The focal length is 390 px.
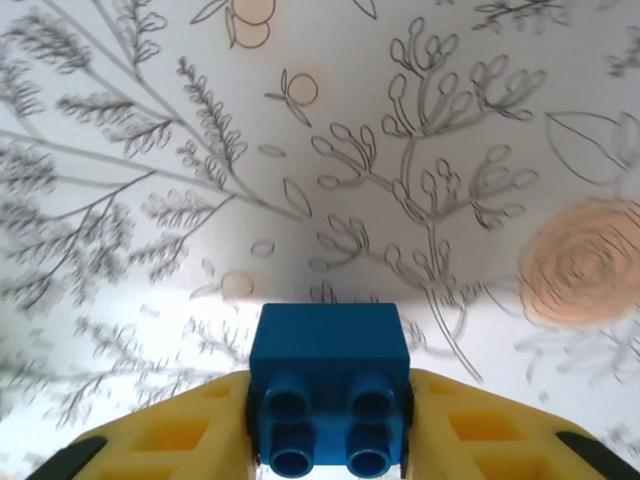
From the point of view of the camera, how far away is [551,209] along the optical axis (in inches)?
3.91

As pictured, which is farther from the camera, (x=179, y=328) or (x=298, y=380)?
(x=179, y=328)

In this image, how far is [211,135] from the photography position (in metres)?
0.09

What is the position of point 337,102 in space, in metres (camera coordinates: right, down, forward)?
(0.004, -0.032, 0.090)

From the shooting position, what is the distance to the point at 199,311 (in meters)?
0.11

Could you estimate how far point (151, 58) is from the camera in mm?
87

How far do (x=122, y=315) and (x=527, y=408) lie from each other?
106mm

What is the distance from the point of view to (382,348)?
8.0cm

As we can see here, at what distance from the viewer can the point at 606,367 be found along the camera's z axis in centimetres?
12.0

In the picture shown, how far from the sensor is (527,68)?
8.6cm

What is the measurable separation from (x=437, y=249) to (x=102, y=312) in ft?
0.32

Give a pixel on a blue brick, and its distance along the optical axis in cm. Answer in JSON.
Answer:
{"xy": [328, 351], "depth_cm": 7.9}

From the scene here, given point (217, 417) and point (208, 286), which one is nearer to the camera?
point (217, 417)

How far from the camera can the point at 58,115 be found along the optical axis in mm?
93

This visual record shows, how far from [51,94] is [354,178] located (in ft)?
0.24

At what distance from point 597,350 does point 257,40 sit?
0.422 ft

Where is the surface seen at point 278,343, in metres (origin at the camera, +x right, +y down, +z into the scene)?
(-0.009, 0.022, 0.082)

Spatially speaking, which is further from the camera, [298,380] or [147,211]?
[147,211]
